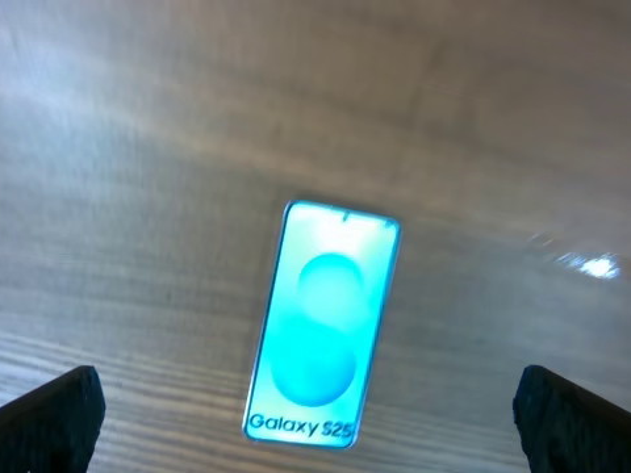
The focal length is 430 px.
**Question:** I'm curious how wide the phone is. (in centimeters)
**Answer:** About 7.1 centimeters.

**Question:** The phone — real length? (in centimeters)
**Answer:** It measures roughly 14.8 centimeters.

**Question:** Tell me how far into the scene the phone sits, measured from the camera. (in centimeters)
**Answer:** The camera is 26.0 centimeters from the phone.

